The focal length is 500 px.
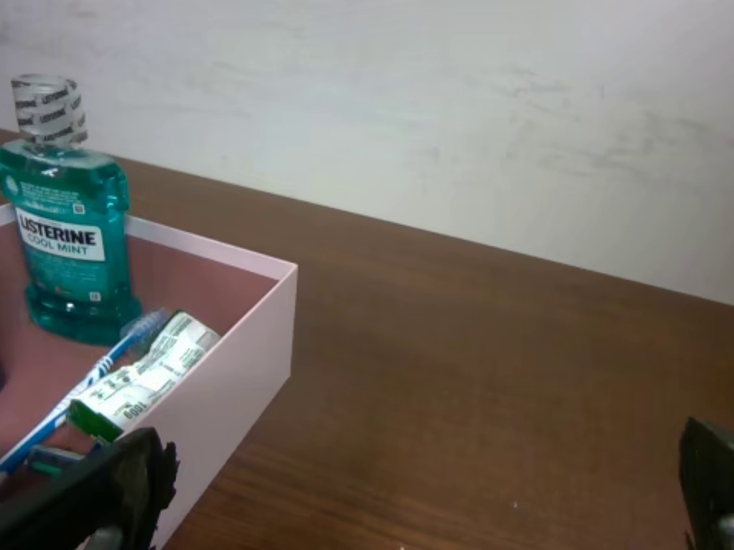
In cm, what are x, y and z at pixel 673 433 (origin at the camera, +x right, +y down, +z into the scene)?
(23.5, 12.2, 36.2)

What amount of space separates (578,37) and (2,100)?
744mm

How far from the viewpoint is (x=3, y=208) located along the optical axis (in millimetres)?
330

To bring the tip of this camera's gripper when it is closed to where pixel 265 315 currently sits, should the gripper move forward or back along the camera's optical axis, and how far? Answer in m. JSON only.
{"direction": "forward", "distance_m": 0.192}

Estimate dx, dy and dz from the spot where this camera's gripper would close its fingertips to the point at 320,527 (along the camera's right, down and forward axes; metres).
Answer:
(-0.031, 0.099, 0.169)

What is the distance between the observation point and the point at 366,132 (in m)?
0.596

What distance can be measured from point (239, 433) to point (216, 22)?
49.0cm

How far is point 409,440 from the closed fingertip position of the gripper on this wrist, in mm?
241

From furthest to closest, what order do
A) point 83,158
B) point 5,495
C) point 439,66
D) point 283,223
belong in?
point 283,223, point 439,66, point 83,158, point 5,495

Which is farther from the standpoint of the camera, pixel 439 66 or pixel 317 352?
pixel 439 66

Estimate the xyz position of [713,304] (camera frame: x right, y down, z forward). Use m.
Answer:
(0.420, 0.036, 0.568)

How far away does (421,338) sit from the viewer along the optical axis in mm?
425

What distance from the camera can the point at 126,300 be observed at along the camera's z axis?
0.360 m

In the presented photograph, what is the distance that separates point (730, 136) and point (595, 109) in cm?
14.4

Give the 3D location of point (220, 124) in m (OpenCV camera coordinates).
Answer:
(-0.183, -0.190, 0.640)

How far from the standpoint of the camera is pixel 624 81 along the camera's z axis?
19.66 inches

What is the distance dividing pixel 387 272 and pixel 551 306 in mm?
175

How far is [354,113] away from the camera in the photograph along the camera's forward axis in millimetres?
589

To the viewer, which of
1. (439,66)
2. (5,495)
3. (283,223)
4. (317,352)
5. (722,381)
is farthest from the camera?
(283,223)

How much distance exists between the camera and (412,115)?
22.53 inches

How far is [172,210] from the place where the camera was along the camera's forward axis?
57.3cm

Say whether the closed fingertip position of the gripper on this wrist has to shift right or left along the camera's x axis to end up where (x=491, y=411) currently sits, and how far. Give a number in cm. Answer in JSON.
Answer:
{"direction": "right", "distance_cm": 8.4}

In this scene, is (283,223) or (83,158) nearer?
(83,158)

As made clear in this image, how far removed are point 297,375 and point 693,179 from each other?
1.562 ft

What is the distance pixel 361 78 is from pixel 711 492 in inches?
22.02

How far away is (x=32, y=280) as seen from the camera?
1.151ft

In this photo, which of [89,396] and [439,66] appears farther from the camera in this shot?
[439,66]
